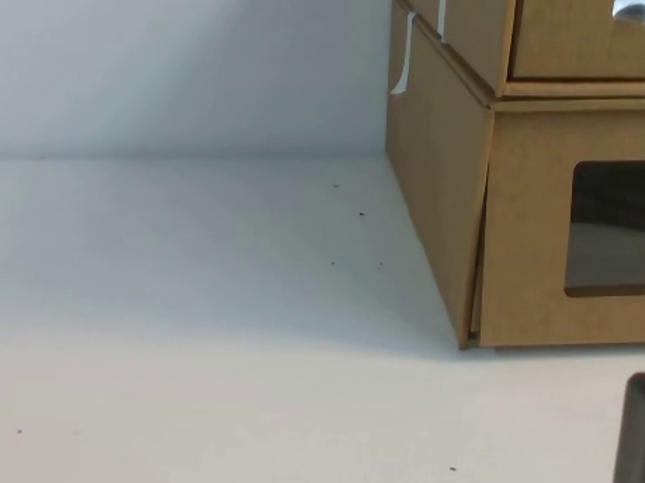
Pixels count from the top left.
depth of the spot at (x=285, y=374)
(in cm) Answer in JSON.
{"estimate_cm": 45.2}

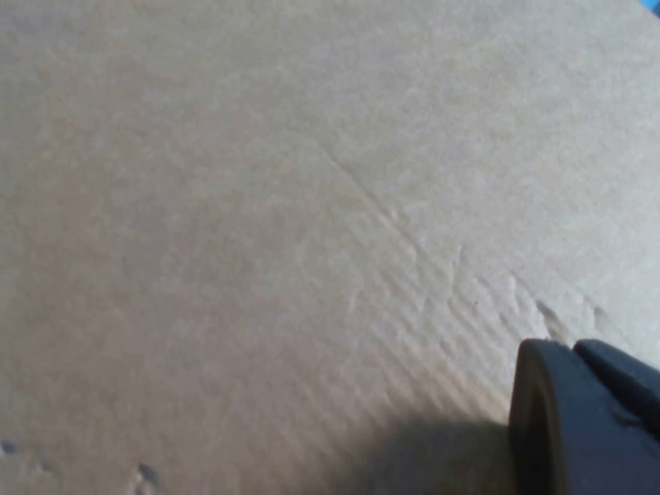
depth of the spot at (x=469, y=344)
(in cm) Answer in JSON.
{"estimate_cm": 12.6}

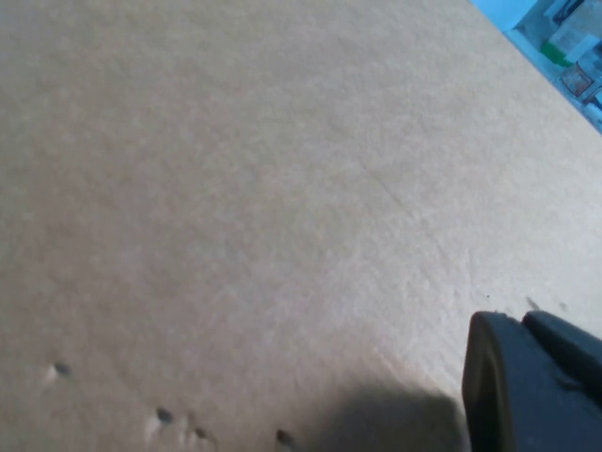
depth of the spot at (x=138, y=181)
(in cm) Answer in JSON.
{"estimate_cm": 11.1}

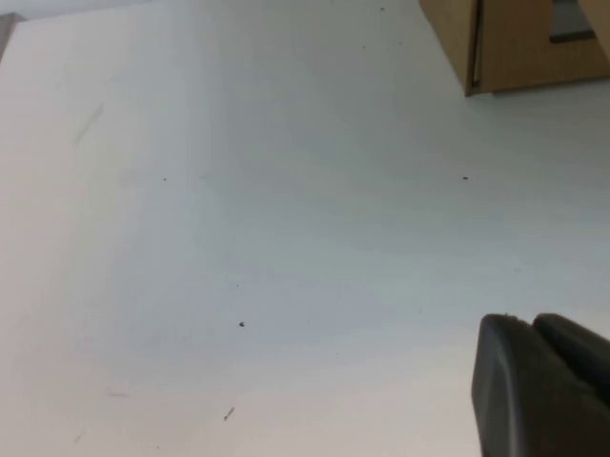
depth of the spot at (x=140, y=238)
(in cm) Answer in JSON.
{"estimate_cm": 36.5}

